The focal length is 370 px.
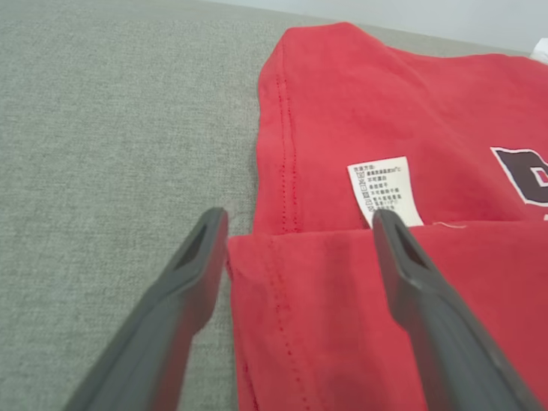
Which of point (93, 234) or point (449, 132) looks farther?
point (449, 132)

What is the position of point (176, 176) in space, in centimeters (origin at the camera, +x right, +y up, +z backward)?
(-4.3, 1.3, -16.3)

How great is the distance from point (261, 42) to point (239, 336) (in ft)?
0.691

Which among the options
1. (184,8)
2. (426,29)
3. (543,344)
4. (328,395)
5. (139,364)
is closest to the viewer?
(139,364)

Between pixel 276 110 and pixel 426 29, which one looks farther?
pixel 426 29

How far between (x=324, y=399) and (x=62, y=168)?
0.458ft

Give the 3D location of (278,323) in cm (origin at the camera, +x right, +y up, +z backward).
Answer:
(0.2, -4.0, -12.2)

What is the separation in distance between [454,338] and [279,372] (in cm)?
6.4

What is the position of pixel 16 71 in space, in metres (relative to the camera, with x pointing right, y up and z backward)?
(-0.139, 0.073, -0.198)

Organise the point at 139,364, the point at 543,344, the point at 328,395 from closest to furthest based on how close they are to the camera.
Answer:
the point at 139,364
the point at 328,395
the point at 543,344

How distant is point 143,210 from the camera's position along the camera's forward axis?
0.150 metres

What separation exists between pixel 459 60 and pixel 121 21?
249 millimetres

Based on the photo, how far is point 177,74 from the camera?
214 millimetres

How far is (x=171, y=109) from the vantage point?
0.192 m

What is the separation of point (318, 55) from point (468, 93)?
4.44 inches

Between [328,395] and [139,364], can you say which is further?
[328,395]

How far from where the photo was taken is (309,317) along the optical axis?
0.124m

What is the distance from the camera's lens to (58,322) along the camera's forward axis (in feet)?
0.396

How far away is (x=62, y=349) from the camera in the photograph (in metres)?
0.116

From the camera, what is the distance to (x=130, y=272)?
134mm

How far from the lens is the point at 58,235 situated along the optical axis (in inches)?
5.47

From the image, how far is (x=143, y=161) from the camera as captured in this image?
166mm

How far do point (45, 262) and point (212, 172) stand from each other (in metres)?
0.074
